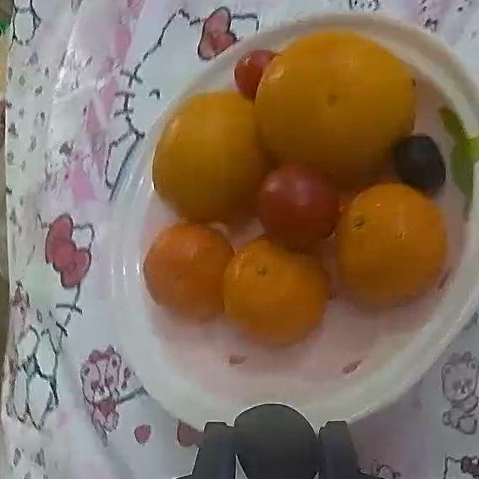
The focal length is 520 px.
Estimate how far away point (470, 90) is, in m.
0.173
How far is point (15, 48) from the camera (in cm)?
40.1
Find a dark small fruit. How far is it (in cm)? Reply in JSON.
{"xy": [416, 162], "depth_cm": 18.5}
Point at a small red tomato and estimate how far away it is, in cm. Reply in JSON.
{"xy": [299, 207], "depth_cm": 18.8}
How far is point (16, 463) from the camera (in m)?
0.301
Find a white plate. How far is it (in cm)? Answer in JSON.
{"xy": [360, 360], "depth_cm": 19.6}
